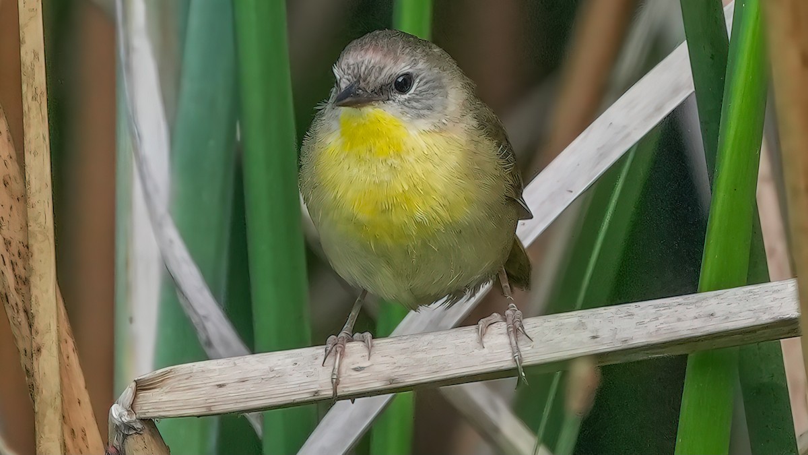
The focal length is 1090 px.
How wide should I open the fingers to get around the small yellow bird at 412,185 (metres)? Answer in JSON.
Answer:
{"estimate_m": 0.04}
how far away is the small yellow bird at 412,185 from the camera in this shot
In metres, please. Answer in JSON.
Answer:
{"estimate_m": 0.20}
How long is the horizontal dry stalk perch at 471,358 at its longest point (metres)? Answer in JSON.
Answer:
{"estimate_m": 0.12}
